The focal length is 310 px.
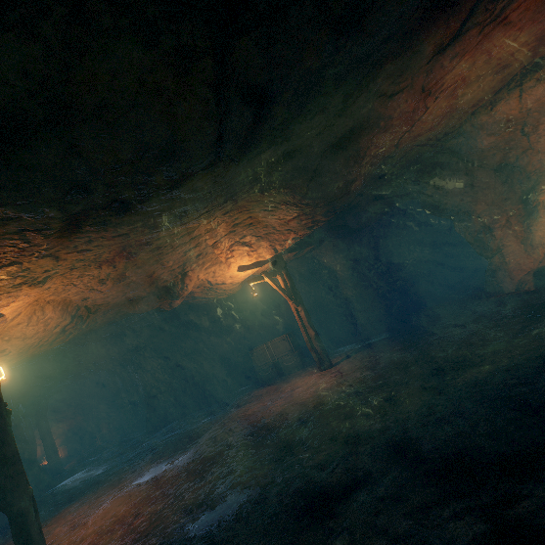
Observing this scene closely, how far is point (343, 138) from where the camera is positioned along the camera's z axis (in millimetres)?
6194

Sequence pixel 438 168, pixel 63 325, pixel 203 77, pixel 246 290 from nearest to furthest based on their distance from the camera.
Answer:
pixel 203 77 < pixel 63 325 < pixel 438 168 < pixel 246 290

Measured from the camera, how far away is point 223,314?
18.7m

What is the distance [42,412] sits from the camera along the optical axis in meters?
17.3

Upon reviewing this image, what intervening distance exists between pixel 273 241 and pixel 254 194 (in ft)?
10.8

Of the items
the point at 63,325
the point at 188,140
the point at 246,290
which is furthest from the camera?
the point at 246,290

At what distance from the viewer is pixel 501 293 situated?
994cm

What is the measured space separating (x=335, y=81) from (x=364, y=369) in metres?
7.48

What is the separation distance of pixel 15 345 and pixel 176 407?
9.14 m

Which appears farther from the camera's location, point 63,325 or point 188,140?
point 63,325

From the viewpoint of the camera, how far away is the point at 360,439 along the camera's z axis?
4865 mm

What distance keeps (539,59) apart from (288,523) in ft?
34.0

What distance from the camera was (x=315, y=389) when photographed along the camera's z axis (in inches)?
366

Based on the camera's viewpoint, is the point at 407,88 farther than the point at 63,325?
No

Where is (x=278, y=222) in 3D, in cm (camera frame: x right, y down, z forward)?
(18, -153, 960)

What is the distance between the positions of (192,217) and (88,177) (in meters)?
3.14

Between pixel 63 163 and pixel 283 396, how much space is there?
908 cm

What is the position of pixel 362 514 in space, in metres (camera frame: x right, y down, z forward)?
(0.93, 2.49, 3.19)

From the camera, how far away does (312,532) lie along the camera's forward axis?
10.7 ft

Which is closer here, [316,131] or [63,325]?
[316,131]

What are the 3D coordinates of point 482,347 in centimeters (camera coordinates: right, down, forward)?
(433, 155, 635)

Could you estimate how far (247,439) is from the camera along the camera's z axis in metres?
7.47

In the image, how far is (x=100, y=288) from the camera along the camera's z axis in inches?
351
